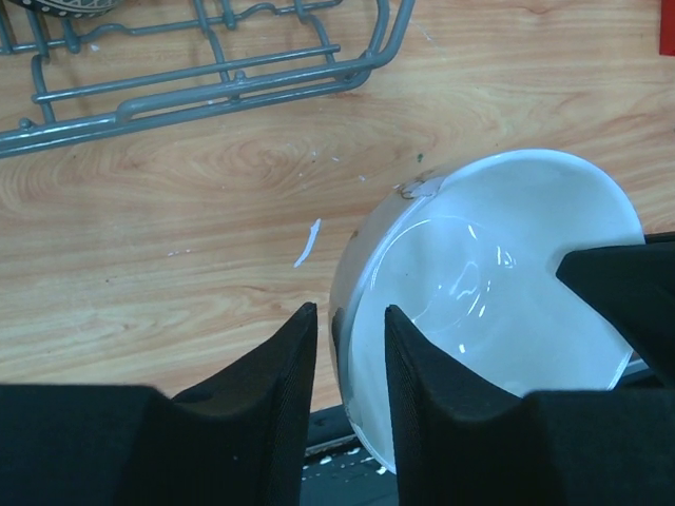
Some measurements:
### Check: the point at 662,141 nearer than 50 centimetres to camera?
Yes.

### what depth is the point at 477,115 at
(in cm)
31.7 centimetres.

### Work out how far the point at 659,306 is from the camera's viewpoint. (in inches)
5.7 inches.

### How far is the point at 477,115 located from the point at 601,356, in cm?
20.2 centimetres.

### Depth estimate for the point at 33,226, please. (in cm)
25.0 centimetres.

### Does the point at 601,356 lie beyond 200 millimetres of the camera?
No.

